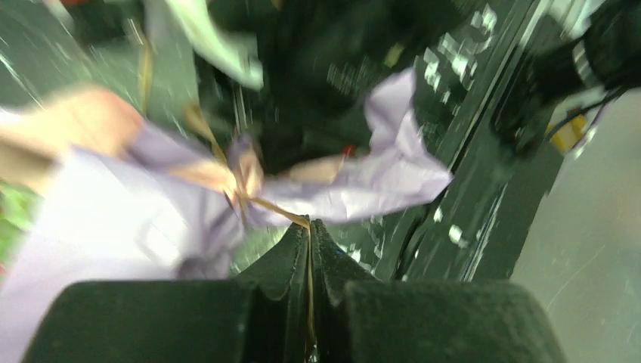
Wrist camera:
Prompt: Distance between the point at 357,274 and the point at 361,29 please
Use cm.
Response: 9.7 cm

Prompt: Distance between the point at 280,43 and the point at 337,269 please
Use cm.
Response: 10.8 cm

Prompt: Distance between the point at 611,35 and the point at 163,192 please
Use cm.
Response: 40.3 cm

Prompt: What is the depth value of the point at 361,29? Use cm.
Response: 13.0 cm

Prompt: How much distance separates the camera from the point at 357,274? Use cm.
Response: 8.2 cm

Prompt: Please tell me the depth of the point at 280,43 as seen from the camera. Use cm.
Response: 14.7 cm

